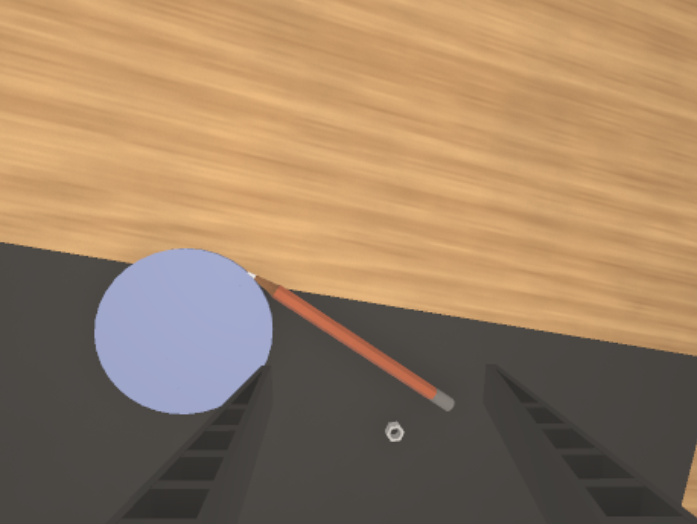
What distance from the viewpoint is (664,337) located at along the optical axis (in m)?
0.27

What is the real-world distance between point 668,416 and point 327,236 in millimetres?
274

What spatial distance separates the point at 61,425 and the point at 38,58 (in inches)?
7.49

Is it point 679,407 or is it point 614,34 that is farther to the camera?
point 679,407

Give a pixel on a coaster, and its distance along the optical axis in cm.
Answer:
[183,329], 21.0 cm

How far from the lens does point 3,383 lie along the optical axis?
20.2cm

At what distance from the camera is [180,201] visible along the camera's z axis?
0.680 ft

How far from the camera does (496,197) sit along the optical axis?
0.24 metres

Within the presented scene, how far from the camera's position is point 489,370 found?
140 mm

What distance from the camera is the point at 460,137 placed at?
0.23m

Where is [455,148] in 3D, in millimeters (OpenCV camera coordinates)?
(65, -68, 229)

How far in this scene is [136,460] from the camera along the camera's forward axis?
0.712ft

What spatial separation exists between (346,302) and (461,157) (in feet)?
0.36

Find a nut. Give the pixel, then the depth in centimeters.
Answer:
(394, 436), 23.9 centimeters

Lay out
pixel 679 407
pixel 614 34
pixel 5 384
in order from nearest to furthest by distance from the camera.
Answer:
1. pixel 5 384
2. pixel 614 34
3. pixel 679 407

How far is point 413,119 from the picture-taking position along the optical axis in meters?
0.22

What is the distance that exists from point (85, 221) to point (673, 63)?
0.37m

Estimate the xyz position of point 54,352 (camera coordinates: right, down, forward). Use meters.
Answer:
(-0.156, 0.048, 0.204)

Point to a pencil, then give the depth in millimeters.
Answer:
[355, 343], 223 millimeters
